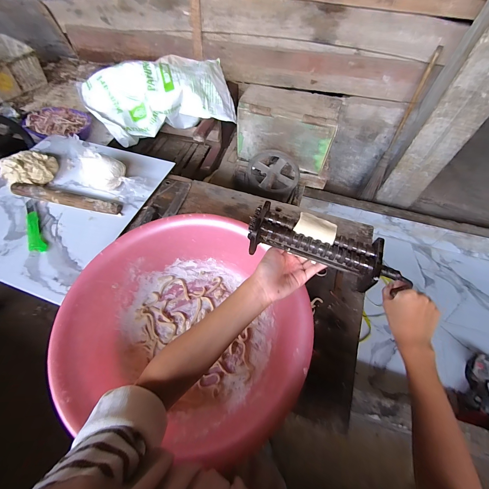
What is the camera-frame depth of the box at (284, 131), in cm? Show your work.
Edges: (237, 111), (337, 129)
Physical span across the view ~ 39.3 cm
Span in pixels = sqrt((337 - 237)**2 + (129 - 111)**2) = 102 px
Focal length ~ 250 px
Distance = focal length * physical span / span in pixels = 250 * 39.3 / 102 = 96.3 cm
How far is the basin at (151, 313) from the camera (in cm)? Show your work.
Edges: (49, 341), (314, 341)
Physical span across the view ~ 48.9 cm
Span in pixels = 314 - 49 = 265 px
Distance = focal length * physical span / span in pixels = 250 * 48.9 / 265 = 46.1 cm
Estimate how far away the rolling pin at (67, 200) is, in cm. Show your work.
Edges: (11, 185), (121, 210)
Physical span across the view ~ 30.6 cm
Span in pixels = sqrt((121 - 11)**2 + (210 - 185)**2) = 113 px
Distance = focal length * physical span / span in pixels = 250 * 30.6 / 113 = 67.7 cm
